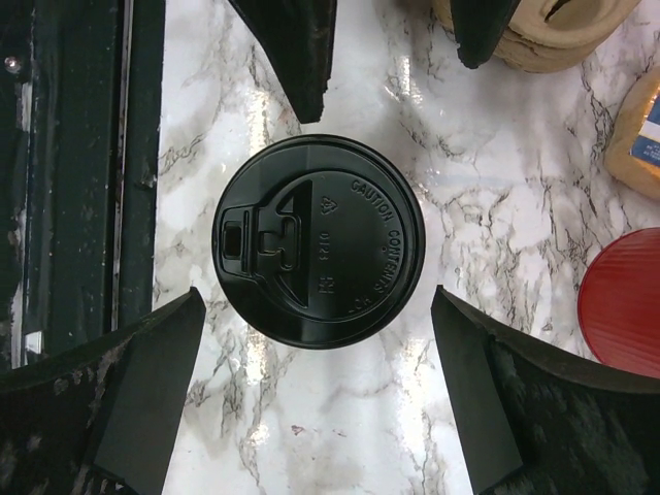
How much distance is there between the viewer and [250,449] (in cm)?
28.3

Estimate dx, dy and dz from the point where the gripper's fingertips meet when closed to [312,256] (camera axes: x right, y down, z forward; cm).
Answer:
(-0.2, -1.7, 1.0)

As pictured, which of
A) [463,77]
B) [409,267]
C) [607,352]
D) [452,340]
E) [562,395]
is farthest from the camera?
[463,77]

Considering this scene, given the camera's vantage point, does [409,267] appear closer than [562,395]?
No

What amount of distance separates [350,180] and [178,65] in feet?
0.685

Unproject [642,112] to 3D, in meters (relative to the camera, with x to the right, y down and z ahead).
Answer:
(0.185, -0.082, 0.239)

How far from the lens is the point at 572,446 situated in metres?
0.064

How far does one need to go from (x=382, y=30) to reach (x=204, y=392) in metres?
0.284

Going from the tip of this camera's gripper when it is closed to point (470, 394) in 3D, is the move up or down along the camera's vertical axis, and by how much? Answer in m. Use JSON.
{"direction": "down", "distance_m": 0.020}

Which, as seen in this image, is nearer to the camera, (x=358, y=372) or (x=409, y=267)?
(x=409, y=267)

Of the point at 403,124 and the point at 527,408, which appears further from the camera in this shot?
the point at 403,124

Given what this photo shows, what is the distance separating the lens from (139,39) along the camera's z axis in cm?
29.6

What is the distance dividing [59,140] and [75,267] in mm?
96

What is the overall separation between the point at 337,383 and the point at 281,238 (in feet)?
0.512

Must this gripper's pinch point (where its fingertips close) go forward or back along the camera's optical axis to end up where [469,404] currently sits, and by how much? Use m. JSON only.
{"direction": "back", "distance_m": 0.037}

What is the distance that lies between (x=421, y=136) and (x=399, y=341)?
141 mm

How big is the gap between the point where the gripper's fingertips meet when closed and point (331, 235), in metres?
0.027

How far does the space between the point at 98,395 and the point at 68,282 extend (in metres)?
0.259

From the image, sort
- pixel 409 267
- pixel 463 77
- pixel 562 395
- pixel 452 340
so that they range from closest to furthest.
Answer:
pixel 562 395 → pixel 452 340 → pixel 409 267 → pixel 463 77

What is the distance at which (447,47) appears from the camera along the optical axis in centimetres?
27.7

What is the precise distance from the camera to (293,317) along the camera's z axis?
16.0cm

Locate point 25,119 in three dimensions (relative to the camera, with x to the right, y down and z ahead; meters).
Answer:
(-0.228, -0.097, 0.296)

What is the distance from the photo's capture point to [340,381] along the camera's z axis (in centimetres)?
27.9

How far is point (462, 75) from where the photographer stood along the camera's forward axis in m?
0.276

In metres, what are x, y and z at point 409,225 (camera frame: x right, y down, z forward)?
(0.030, -0.009, 0.158)

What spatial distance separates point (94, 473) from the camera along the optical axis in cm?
8.2

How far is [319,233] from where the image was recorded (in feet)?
0.520
